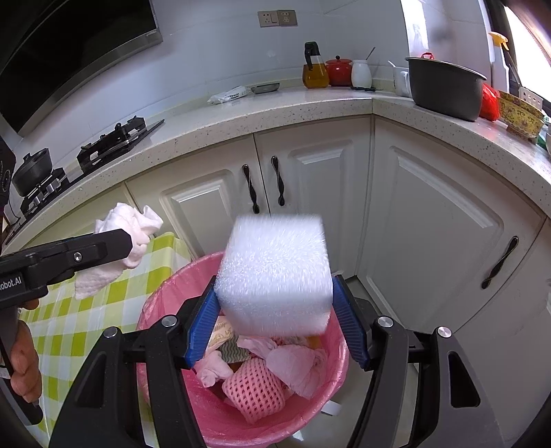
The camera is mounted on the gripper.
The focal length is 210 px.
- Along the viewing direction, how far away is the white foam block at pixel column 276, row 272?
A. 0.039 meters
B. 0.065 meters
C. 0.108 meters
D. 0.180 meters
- C
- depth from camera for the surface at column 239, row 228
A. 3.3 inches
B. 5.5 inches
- B
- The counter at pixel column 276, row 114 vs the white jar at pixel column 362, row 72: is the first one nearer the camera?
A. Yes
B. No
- A
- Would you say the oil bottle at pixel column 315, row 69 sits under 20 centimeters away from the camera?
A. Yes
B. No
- B
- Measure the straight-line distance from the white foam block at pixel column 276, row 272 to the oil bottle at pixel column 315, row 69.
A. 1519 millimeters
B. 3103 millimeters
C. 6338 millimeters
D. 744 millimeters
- D
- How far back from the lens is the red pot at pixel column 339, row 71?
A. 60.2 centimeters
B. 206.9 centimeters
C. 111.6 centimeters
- A
